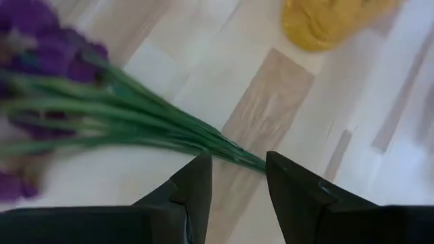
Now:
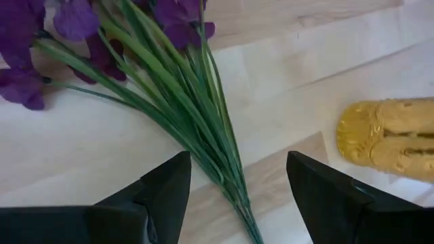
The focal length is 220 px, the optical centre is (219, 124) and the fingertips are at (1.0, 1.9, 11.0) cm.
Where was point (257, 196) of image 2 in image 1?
[254, 142]
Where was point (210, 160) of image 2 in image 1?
[187, 143]
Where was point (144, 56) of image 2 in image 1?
[78, 109]
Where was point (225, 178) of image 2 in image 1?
[211, 147]
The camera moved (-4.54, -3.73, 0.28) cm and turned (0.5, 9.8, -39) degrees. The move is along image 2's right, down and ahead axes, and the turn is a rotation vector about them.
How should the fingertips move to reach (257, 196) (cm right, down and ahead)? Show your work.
Match in image 1: (254, 142)
Lens distortion: small
Corrected for the turn = (254, 142) rotated by (-0.5, -9.8, 39) degrees = (199, 149)
Parallax in x = 199 − 257 = -58 px
Pixels from centre = 199 − 219 = -20 px
Depth = (focal length × move right − pixels from centre × move ahead) / parallax = (220 × (-4.54) − (-20) × 0.28) / (-58) = (-998.8 − (-5.6)) / (-58) = -993.2 / (-58) = 17.1 cm
Right of the camera = (x − centre x) × depth / focal length = (257 − 219) × 17.1 / 220 = 3.0 cm
Down from the camera = (y − centre y) × depth / focal length = (196 − 124) × 17.1 / 220 = 5.6 cm
From the fingertips = (right, down, depth) − fingertips = (3.0, 5.6, 17.1) − (1.0, 1.9, 11.0) = (2.0, 3.7, 6.1) cm
Is that point where the fingertips would close? no
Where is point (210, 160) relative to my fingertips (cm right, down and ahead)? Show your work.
Match in image 1: (187, 143)
Lens distortion: small
Corrected for the turn = (187, 143) rotated by (-0.5, -9.8, 39) degrees = (144, 107)
Parallax in x = 144 − 210 = -66 px
Pixels from centre = 144 − 219 = -75 px
Depth = (focal length × move right − pixels from centre × move ahead) / parallax = (220 × (-4.54) − (-75) × 0.28) / (-66) = (-998.8 − (-21)) / (-66) = -977.8 / (-66) = 14.8 cm
Right of the camera = (x − centre x) × depth / focal length = (210 − 219) × 14.8 / 220 = -0.6 cm
Down from the camera = (y − centre y) × depth / focal length = (160 − 124) × 14.8 / 220 = 2.4 cm
From the fingertips = (right, down, depth) − fingertips = (-0.6, 2.4, 14.8) − (1.0, 1.9, 11.0) = (-1.6, 0.5, 3.8) cm
Is that point where the fingertips would close? no
